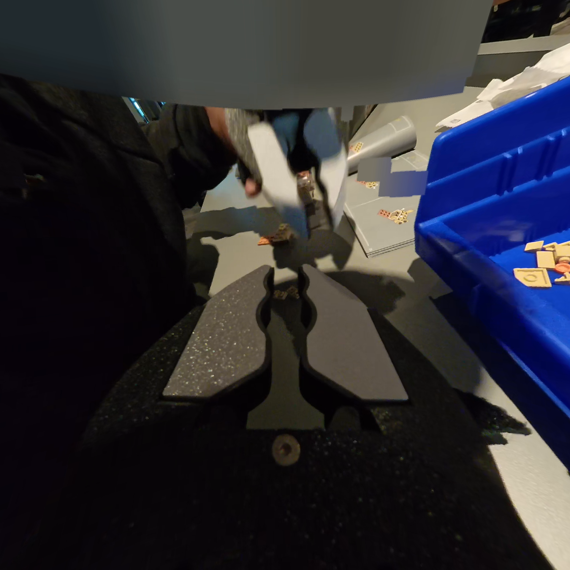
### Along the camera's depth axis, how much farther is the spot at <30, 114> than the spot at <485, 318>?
3.4 cm

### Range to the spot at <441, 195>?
15.3 cm

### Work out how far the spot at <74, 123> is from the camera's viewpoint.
18.2 cm

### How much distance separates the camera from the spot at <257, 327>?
8.5 cm

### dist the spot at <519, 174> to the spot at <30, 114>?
31.9 cm

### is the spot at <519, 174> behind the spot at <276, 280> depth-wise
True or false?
false

